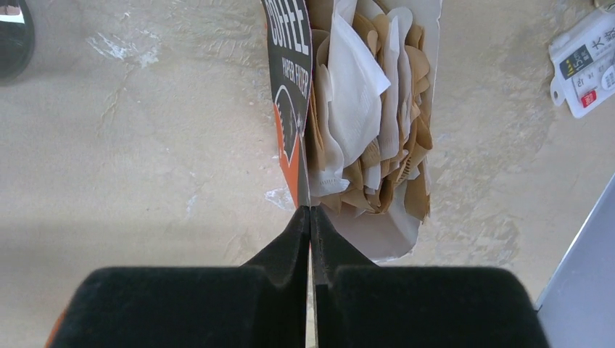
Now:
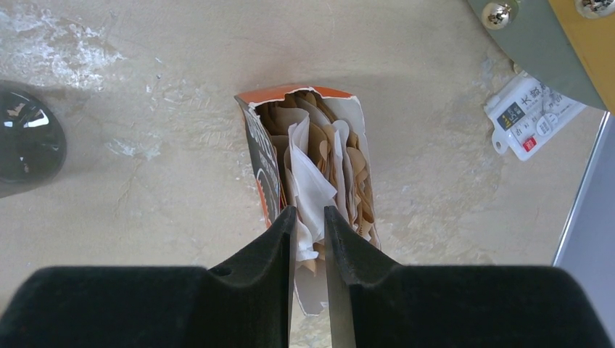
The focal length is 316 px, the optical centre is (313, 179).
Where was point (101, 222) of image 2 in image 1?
[81, 141]
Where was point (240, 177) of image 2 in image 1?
[254, 101]
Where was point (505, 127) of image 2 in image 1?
[566, 75]
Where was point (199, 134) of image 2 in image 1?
[209, 40]
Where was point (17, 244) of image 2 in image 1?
out of view
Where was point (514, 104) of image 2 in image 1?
[583, 47]
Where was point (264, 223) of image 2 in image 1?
[277, 161]
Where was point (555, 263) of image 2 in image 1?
[576, 237]
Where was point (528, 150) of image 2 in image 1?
[585, 106]
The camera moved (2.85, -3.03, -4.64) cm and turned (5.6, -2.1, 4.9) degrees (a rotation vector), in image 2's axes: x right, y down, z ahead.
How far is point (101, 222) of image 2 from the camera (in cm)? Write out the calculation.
In image 1: (81, 141)
Lens distortion: small
With the camera's turn undone = (81, 141) rotated by (-5.6, 2.1, -4.9) degrees = (98, 191)
Shift in y = 191 - 222 = -31 px
Pixels from centre = 191 - 179 = 12 px
Depth = (focal length * move down - pixels from centre * move ahead) / shift = (316 * (-3.03) - 12 * (-4.64)) / (-31) = (-957.48 - (-55.68)) / (-31) = -901.8 / (-31) = 29.1 cm
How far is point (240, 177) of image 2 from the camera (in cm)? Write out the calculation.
In image 1: (254, 101)
Lens distortion: small
With the camera's turn undone = (254, 101) rotated by (-5.6, 2.1, -4.9) degrees = (262, 138)
Shift in y = 138 - 177 = -39 px
Pixels from centre = 138 - 179 = -41 px
Depth = (focal length * move down - pixels from centre * move ahead) / shift = (316 * (-3.03) - (-41) * (-4.64)) / (-39) = (-957.48 - 190.24) / (-39) = -1147.72 / (-39) = 29.4 cm
